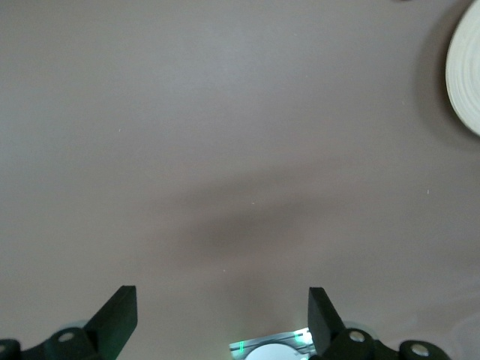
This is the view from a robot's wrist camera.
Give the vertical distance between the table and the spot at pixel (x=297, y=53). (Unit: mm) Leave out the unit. 0
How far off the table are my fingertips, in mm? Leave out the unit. 421
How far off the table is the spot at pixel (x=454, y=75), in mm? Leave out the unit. 27
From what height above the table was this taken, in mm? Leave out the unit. 565
